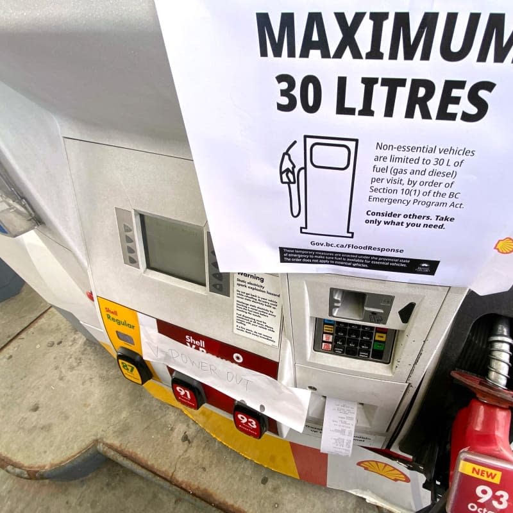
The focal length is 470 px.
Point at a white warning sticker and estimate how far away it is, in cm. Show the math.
Location: (257, 307)
Edge pixels: (252, 274), (265, 344)
Apparent size = √((265 − 252)² + (344 − 274)²) = 71 px
Real size ≈ 9.7 cm
Depth = focal length × real size ÷ apparent size = 470 × 9.7 ÷ 71 = 64.2 cm
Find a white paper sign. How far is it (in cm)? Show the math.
Location: (226, 377)
Edge pixels: (142, 336), (305, 415)
Apparent size = √((305 − 142)² + (415 − 336)²) = 181 px
Real size ≈ 29.0 cm
Depth = focal length × real size ÷ apparent size = 470 × 29.0 ÷ 181 = 75.3 cm
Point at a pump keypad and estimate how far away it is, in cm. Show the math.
Location: (353, 340)
Edge pixels: (314, 333), (393, 347)
Apparent size = √((393 − 314)² + (347 − 333)²) = 80 px
Real size ≈ 10.6 cm
Depth = focal length × real size ÷ apparent size = 470 × 10.6 ÷ 80 = 62.3 cm
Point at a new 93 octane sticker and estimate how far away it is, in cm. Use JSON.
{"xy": [491, 492], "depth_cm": 52.5}
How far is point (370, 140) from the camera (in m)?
0.420
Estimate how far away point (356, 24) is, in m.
0.366
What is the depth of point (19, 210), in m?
0.674
